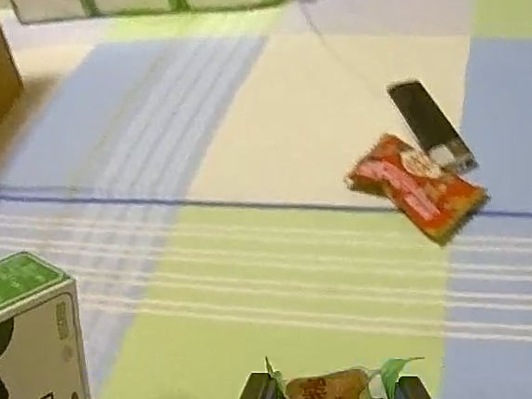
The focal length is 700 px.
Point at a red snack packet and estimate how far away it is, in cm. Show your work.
Position in the image: (430, 197)
Opposite edges: (365, 155), (464, 218)
Size in pixels = √((464 − 365)² + (218 − 155)²) = 117 px
Real size ≈ 6.2 cm
Distance from the camera = focal length × real size / size in pixels = 700 × 6.2 / 117 = 37.1 cm
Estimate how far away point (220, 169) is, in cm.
39.8
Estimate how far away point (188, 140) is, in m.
0.421
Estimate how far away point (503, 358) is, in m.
0.290
